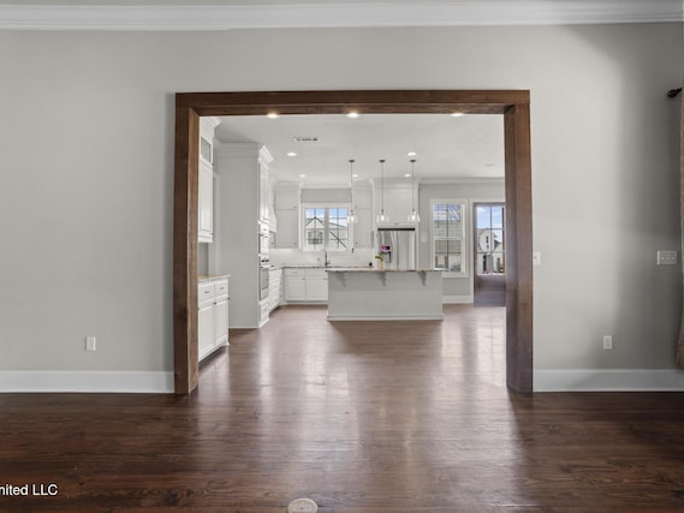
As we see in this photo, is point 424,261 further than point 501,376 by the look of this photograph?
Yes

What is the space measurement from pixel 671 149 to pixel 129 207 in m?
4.27

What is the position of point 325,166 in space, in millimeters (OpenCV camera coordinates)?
(-333, -1780, 8106)

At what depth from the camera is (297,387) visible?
3335 millimetres

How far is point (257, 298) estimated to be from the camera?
20.6ft

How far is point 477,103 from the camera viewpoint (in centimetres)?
324

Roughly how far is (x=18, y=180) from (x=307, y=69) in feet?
8.04

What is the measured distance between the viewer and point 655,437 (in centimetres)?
237

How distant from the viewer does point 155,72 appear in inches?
128

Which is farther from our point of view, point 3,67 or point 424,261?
point 424,261

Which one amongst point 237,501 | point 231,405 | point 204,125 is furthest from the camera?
point 204,125

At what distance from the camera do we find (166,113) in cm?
324

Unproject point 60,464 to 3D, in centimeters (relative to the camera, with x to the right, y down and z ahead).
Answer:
(-142, 105, 205)

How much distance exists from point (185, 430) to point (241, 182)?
449cm

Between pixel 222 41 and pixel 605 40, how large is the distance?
301cm

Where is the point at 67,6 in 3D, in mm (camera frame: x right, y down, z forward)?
(-2137, -1949, 3173)

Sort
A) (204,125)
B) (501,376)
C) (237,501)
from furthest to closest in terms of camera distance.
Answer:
(204,125), (501,376), (237,501)

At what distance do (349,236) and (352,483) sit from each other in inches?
325

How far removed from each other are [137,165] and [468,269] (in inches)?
307

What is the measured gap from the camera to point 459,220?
379 inches

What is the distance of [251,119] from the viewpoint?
524 cm

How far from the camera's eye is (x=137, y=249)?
322 cm
